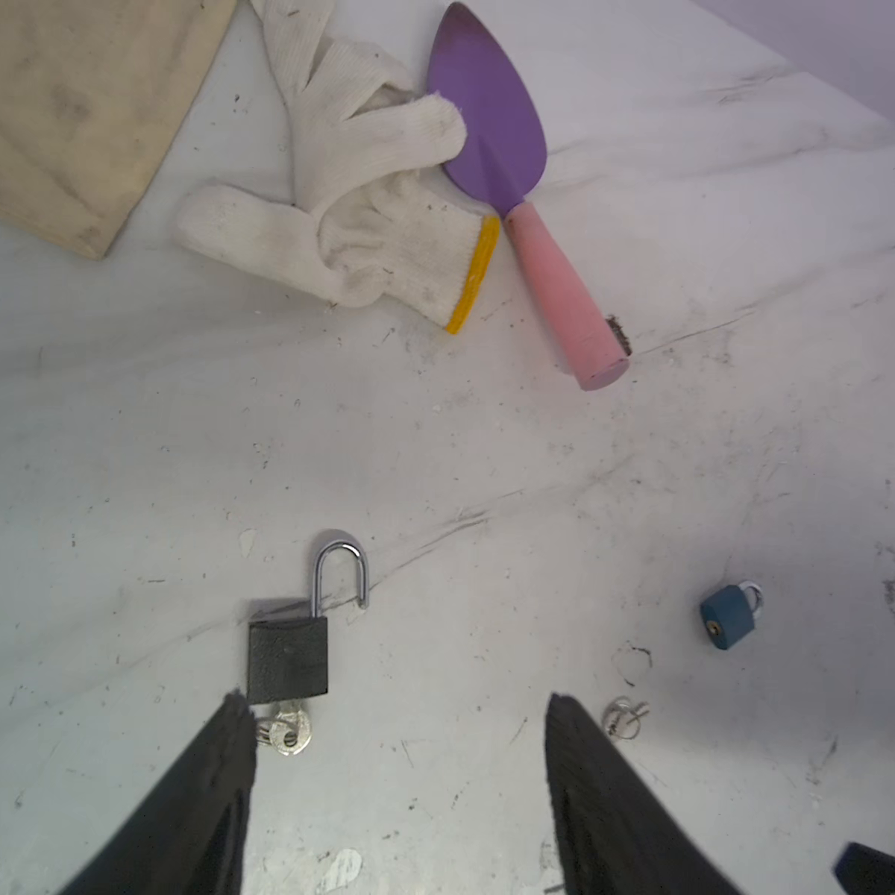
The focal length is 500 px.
gripper tip distance to the black padlock at (x=288, y=658) ... 121 mm
